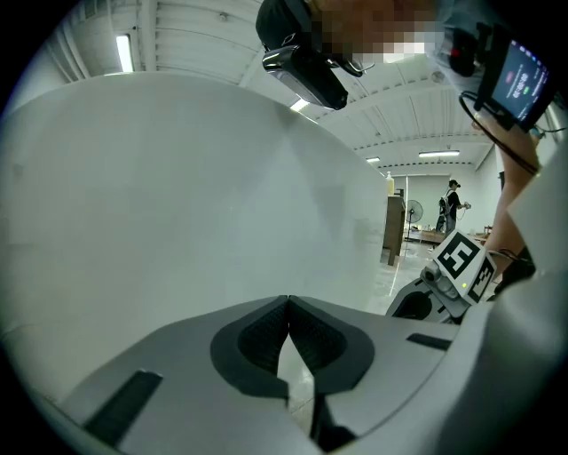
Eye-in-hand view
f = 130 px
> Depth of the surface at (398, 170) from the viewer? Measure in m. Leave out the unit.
4.197
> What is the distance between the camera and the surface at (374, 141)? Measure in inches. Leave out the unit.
129.0
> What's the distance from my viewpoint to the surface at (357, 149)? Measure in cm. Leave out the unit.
397.1
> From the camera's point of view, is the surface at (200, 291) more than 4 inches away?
yep
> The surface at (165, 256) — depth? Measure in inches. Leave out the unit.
7.8
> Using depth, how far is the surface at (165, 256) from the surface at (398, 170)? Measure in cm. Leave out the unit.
665.6
